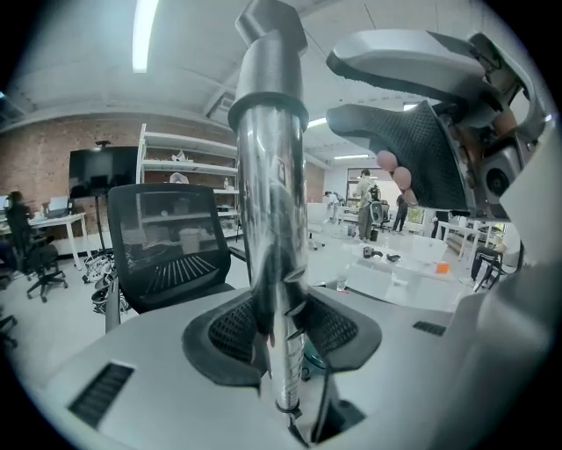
So how far away from us is the spot at pixel (397, 257) in this picture? Answer in meters. No need to be exact.
1.1 m
Depth of the spot at pixel (327, 127) from the viewer? Answer in meters. No need to be exact.
3.4 m
Camera-to-spot at pixel (336, 166) range? Answer in meters. No need to be exact.
6.2 m
Range to the spot at pixel (234, 275)? Answer in meters. No need to be exact.
1.8 m
Does the spot at pixel (314, 188) lie beyond 3 m of the camera?
Yes
